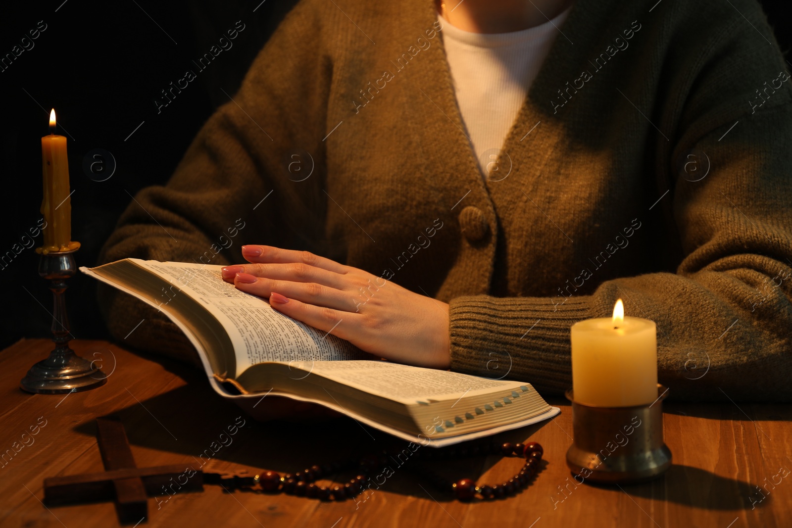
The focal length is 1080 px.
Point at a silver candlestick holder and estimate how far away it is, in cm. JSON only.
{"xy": [62, 356], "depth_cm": 80.6}
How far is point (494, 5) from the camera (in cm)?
96.5
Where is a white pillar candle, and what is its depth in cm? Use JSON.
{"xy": [615, 360], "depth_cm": 60.4}
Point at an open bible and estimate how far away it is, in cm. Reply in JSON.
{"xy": [318, 361], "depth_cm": 68.6}
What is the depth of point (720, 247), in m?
0.806
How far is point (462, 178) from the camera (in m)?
0.915
